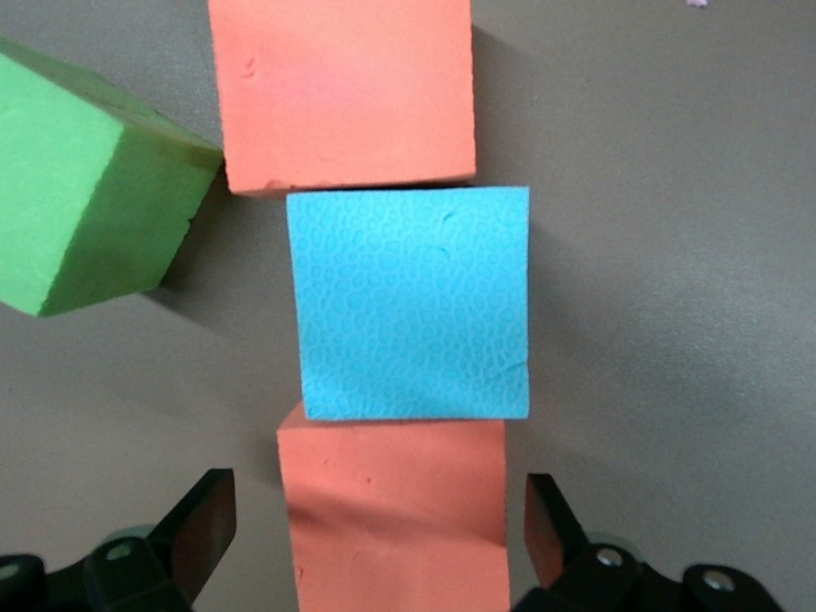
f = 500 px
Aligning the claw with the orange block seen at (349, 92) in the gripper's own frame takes 0.4 cm to the left and 11.8 cm up.
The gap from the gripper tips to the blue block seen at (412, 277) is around 8.2 cm.
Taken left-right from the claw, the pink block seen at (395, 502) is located 0.6 cm to the right.
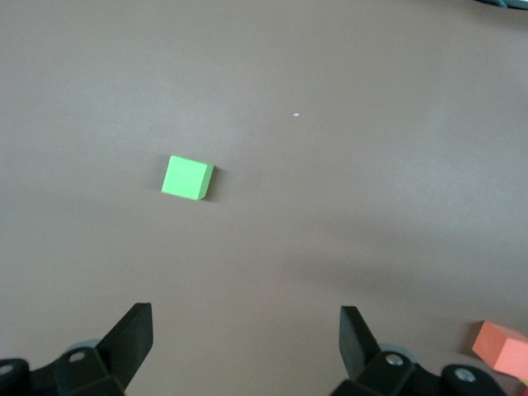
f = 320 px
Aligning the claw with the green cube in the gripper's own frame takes 11.5 cm to the left and 7.0 cm up.
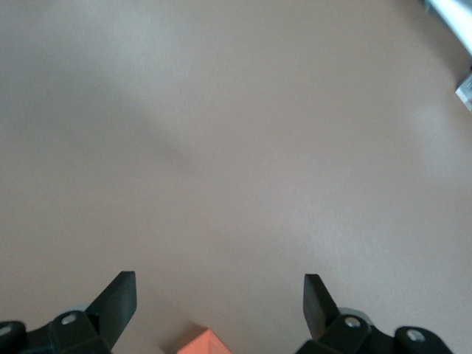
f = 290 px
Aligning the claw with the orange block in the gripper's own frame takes 3.4 cm to the left and 18.9 cm down.
